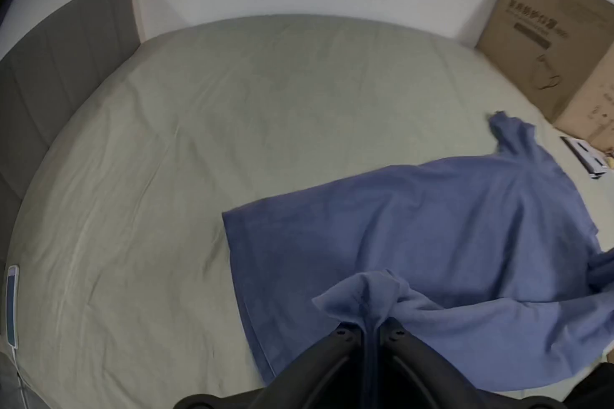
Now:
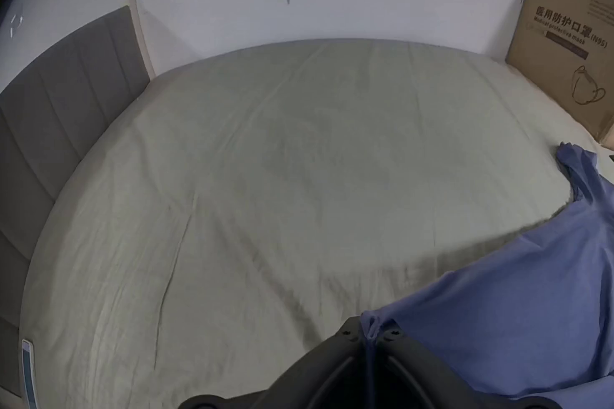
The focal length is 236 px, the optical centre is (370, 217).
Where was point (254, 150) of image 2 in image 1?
[226, 98]
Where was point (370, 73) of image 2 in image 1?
[334, 46]
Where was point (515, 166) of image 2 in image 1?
[440, 122]
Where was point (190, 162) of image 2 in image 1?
[175, 107]
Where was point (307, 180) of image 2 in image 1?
[261, 118]
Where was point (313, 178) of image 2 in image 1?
[267, 117]
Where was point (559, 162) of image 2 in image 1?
[491, 125]
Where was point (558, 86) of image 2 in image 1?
[519, 72]
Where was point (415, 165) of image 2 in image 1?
[347, 112]
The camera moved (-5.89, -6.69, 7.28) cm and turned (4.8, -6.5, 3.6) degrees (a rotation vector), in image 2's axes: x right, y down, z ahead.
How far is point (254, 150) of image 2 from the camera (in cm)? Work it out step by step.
Match in image 1: (226, 98)
Lens distortion: too large to triangulate
Depth ≈ 27.9 cm
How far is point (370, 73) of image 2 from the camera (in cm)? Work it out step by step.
Match in image 1: (334, 46)
Lens distortion: too large to triangulate
Depth ≈ 45.4 cm
